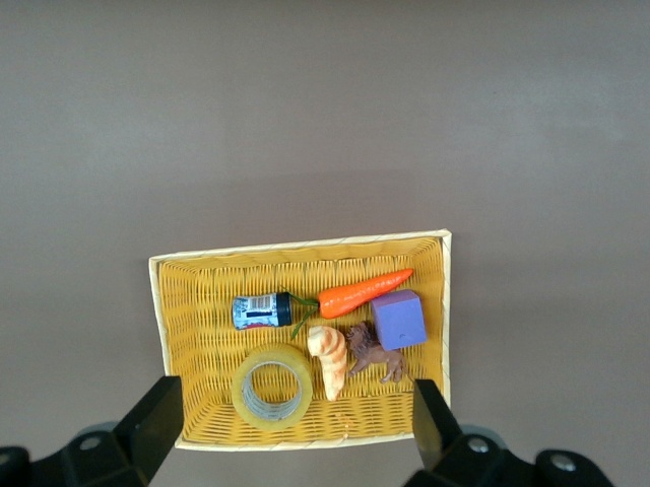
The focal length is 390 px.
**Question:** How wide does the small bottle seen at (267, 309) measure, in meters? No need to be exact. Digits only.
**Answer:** 0.04

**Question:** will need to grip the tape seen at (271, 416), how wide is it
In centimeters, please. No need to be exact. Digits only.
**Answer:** 11

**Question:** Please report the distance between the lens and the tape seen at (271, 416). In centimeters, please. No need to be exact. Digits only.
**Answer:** 55

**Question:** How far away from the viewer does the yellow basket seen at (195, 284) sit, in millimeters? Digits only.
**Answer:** 563

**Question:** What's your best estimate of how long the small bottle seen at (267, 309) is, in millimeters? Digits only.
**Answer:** 76

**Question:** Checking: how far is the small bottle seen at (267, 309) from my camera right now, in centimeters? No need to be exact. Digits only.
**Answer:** 53

